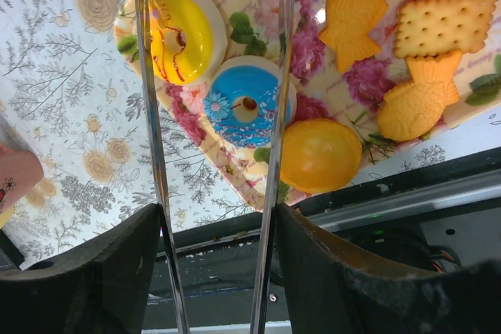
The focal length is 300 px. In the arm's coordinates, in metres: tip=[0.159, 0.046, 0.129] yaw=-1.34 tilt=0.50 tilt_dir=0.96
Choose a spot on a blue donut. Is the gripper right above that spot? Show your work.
Blue donut: at (248, 104)
Where the gripper would land: (260, 138)
Offset right in the picture ≈ -0.015 m
Offset up in the picture ≈ 0.019 m
Picture right, in the arm's axes = (cos(yaw), sin(yaw)) = (cos(-1.34), sin(-1.34)) = (0.229, -0.973)
Picture up, in the arm's axes = (-sin(yaw), cos(yaw)) = (0.973, 0.229)
Move = offset right · picture right + offset up · picture up = -0.015 · (0.229, -0.973) + 0.019 · (0.973, 0.229) = (0.015, 0.019) m
Target = tip + move = (0.159, 0.046) + (0.015, 0.019) = (0.174, 0.065) m
Distance to move = √(0.015² + 0.019²) = 0.024 m
Lined up (within 0.02 m)? 0.024 ≥ 0.02, so no
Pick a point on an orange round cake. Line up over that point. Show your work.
Orange round cake: at (321, 154)
Where the gripper would land: (260, 138)
Offset right in the picture ≈ 0.045 m
Offset up in the picture ≈ -0.006 m
Picture right, in the arm's axes = (cos(yaw), sin(yaw)) = (cos(-1.34), sin(-1.34)) = (0.229, -0.973)
Picture up, in the arm's axes = (-sin(yaw), cos(yaw)) = (0.973, 0.229)
Move = offset right · picture right + offset up · picture up = 0.045 · (0.229, -0.973) + (-0.006) · (0.973, 0.229) = (0.004, -0.045) m
Target = tip + move = (0.159, 0.046) + (0.004, -0.045) = (0.163, 0.001) m
Distance to move = √(0.004² + (-0.045)²) = 0.045 m
Lined up before moving (within 0.02 m)? 0.045 ≥ 0.02, so no
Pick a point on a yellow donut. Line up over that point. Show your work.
Yellow donut: at (188, 42)
Where the gripper would land: (260, 138)
Offset right in the picture ≈ -0.056 m
Offset up in the picture ≈ 0.065 m
Picture right, in the arm's axes = (cos(yaw), sin(yaw)) = (cos(-1.34), sin(-1.34)) = (0.229, -0.973)
Picture up, in the arm's axes = (-sin(yaw), cos(yaw)) = (0.973, 0.229)
Move = offset right · picture right + offset up · picture up = -0.056 · (0.229, -0.973) + 0.065 · (0.973, 0.229) = (0.050, 0.069) m
Target = tip + move = (0.159, 0.046) + (0.050, 0.069) = (0.209, 0.115) m
Distance to move = √(0.050² + 0.069²) = 0.085 m
Lined up before moving (within 0.02 m)? 0.085 ≥ 0.02, so no
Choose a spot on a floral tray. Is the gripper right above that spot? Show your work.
Floral tray: at (328, 59)
Where the gripper would land: (260, 138)
Offset right in the picture ≈ 0.038 m
Offset up in the picture ≈ 0.054 m
Picture right, in the arm's axes = (cos(yaw), sin(yaw)) = (cos(-1.34), sin(-1.34)) = (0.229, -0.973)
Picture up, in the arm's axes = (-sin(yaw), cos(yaw)) = (0.973, 0.229)
Move = offset right · picture right + offset up · picture up = 0.038 · (0.229, -0.973) + 0.054 · (0.973, 0.229) = (0.061, -0.025) m
Target = tip + move = (0.159, 0.046) + (0.061, -0.025) = (0.220, 0.021) m
Distance to move = √(0.061² + (-0.025)²) = 0.066 m
Lined up (within 0.02 m)? 0.066 ≥ 0.02, so no
